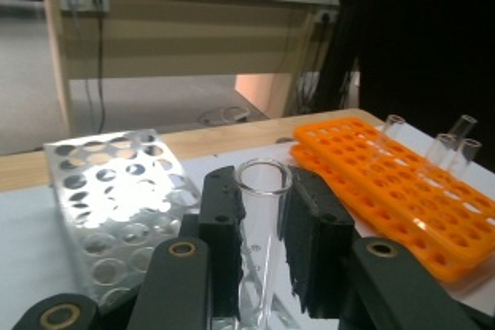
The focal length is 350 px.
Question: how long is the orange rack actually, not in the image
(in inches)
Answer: about 9.5 in

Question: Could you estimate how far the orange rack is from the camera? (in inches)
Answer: about 13.4 in

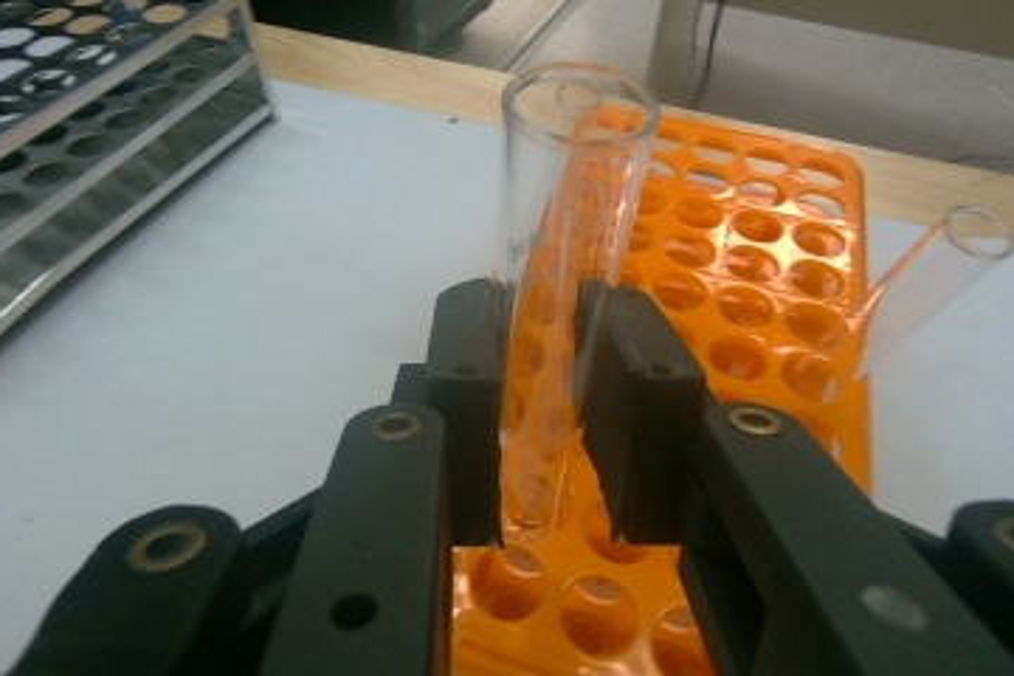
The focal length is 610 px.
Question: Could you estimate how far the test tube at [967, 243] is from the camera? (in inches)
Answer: about 5.1 in

